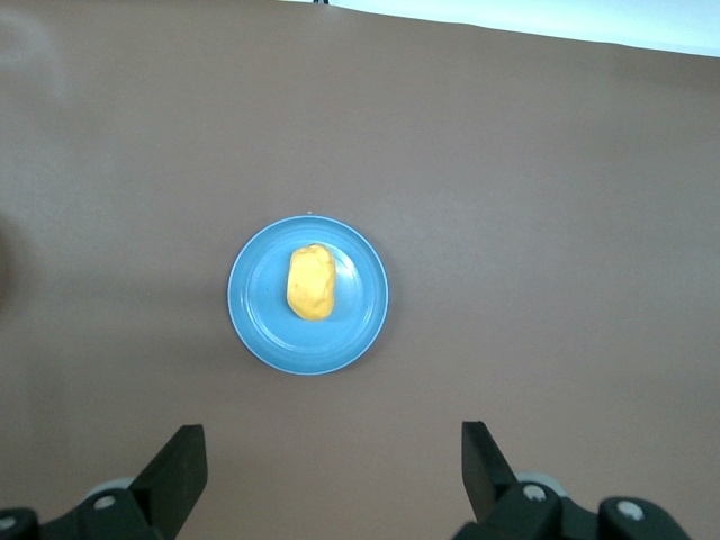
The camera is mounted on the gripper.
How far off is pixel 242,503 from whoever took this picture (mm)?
563 millimetres
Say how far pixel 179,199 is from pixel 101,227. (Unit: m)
0.11 metres
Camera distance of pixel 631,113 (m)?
0.57 metres
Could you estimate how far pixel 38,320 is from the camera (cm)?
55 centimetres
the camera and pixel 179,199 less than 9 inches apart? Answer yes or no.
No
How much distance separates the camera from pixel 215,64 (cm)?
55 centimetres
